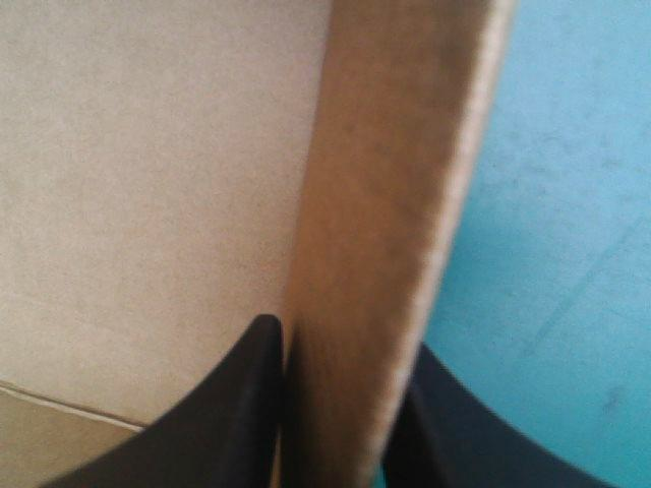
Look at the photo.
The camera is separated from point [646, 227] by 151 mm.
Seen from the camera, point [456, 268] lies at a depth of 161 mm.
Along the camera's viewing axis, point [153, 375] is 183 mm out.
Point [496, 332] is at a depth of 163 mm.
